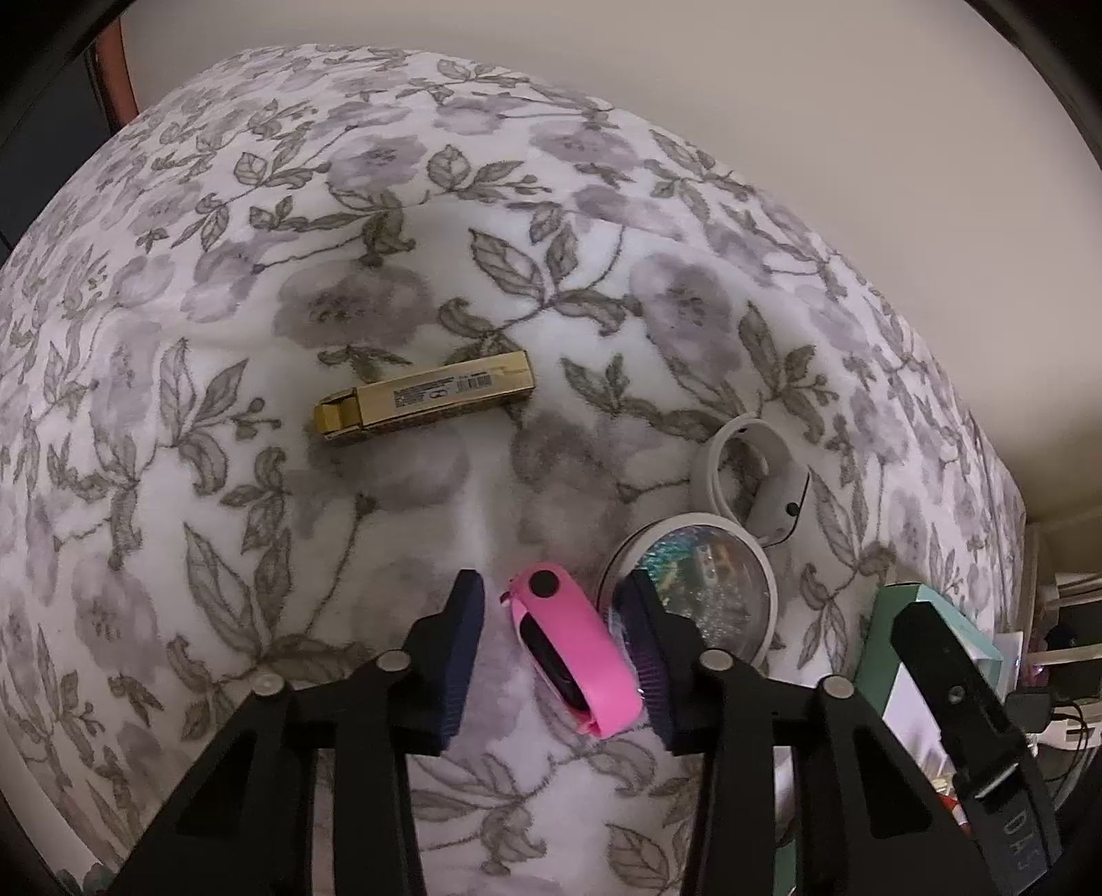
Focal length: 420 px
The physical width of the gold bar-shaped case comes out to 1.8 cm.
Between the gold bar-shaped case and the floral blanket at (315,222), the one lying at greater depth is the floral blanket.
